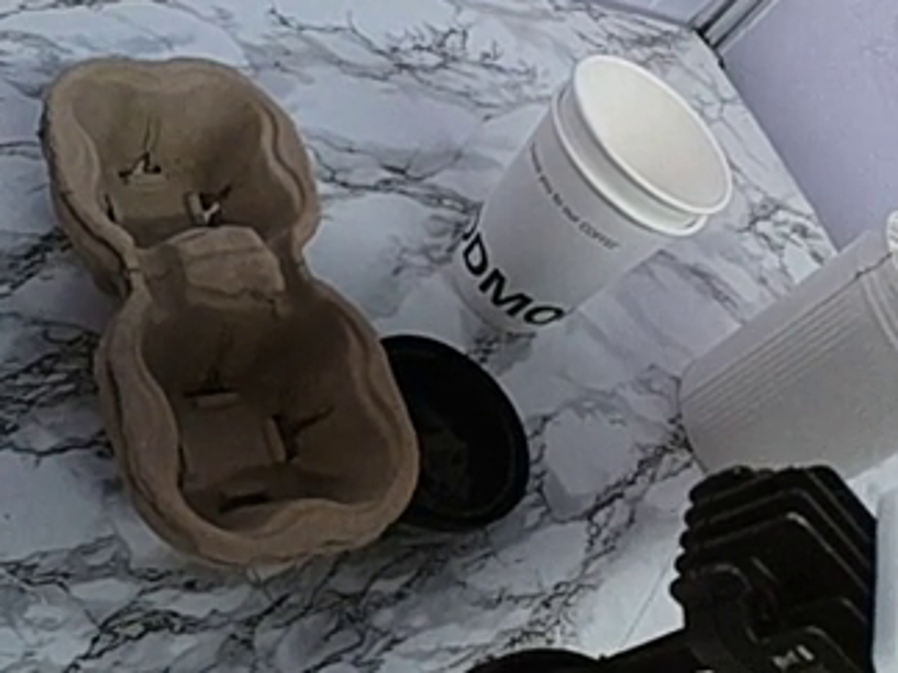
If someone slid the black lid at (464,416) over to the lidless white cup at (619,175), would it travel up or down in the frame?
Up.

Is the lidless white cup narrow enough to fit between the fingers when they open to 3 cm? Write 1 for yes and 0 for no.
0

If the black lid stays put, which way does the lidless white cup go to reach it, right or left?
Left.

